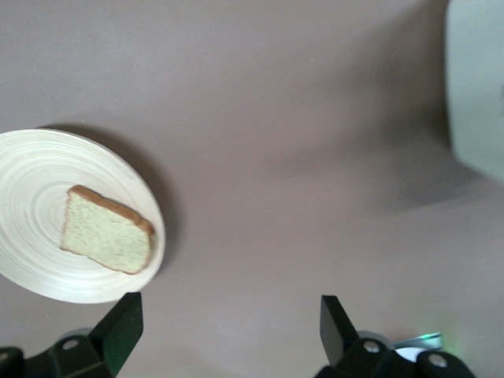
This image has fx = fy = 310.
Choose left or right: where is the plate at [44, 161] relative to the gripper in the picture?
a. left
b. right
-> a
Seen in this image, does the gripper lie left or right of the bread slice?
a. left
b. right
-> b
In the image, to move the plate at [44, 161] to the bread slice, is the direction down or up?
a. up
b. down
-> b
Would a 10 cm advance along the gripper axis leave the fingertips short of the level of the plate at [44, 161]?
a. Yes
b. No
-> a
